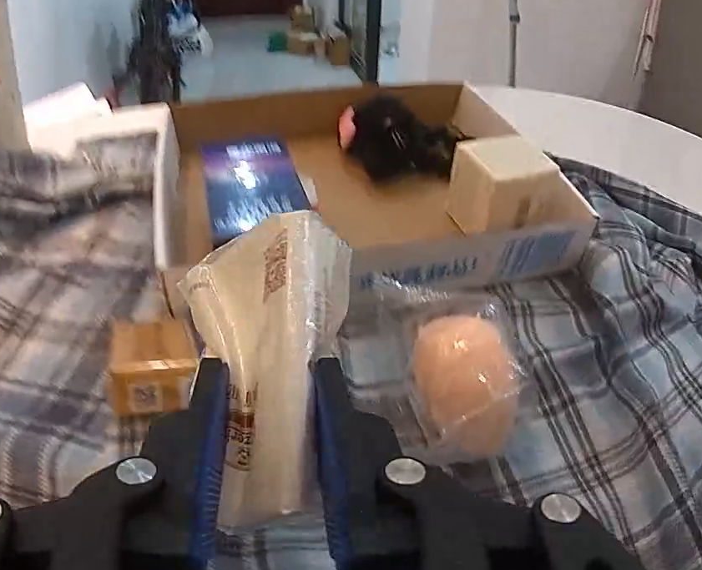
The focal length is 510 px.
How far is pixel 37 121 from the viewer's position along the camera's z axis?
1105 millimetres

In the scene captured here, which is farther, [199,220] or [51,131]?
[51,131]

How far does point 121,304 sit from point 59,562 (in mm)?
217

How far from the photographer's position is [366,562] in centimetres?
6.5

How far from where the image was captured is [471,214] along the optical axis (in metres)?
0.300

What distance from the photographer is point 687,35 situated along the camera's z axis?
53.77 inches

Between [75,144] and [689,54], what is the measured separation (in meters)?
1.889

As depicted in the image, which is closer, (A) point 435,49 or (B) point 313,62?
(A) point 435,49

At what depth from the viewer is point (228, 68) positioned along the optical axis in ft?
8.991

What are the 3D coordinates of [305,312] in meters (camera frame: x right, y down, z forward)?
(-0.010, 0.006, 0.113)

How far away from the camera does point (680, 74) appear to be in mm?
1456

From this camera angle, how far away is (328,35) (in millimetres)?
2860

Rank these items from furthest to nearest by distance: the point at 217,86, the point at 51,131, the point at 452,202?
the point at 217,86, the point at 51,131, the point at 452,202

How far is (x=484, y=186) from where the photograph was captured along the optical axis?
27.8 centimetres

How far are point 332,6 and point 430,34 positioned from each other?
1.870 meters

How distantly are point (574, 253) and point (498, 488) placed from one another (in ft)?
0.503

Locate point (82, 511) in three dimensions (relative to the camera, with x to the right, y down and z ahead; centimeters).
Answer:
(-3.7, 3.4, 6.1)
